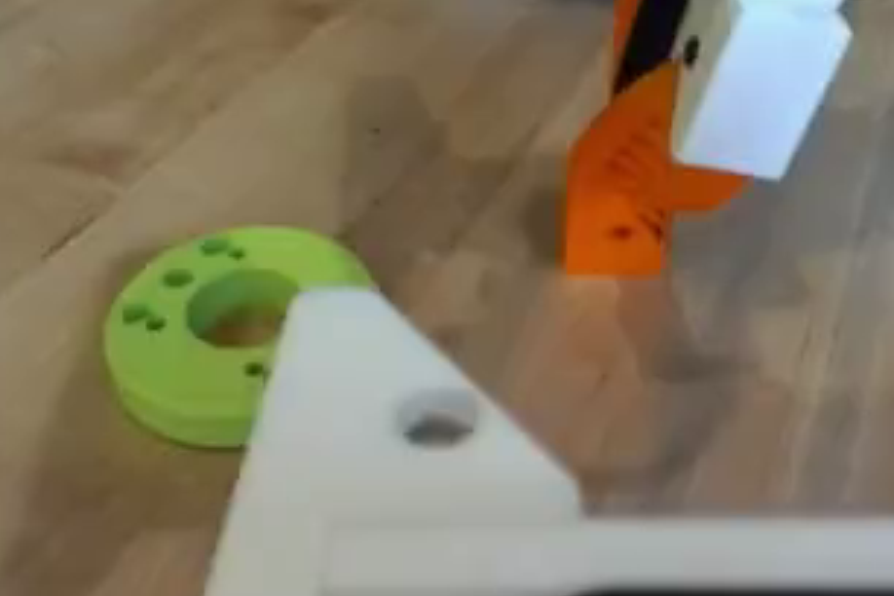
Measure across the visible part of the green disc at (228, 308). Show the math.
True size ~ 8.4 cm
Opposite edges: (141, 419), (292, 229)
Apparent size = sqrt((292 - 141)**2 + (419 - 229)**2) = 243 px
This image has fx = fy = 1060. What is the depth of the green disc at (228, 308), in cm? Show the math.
Distance = focal length * true size / apparent size = 1060 * 8.4 / 243 = 36.6 cm
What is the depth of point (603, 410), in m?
0.358
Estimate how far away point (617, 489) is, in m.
0.333
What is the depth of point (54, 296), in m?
0.381
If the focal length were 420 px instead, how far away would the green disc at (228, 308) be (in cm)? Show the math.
Distance = focal length * true size / apparent size = 420 * 8.4 / 243 = 14.5 cm
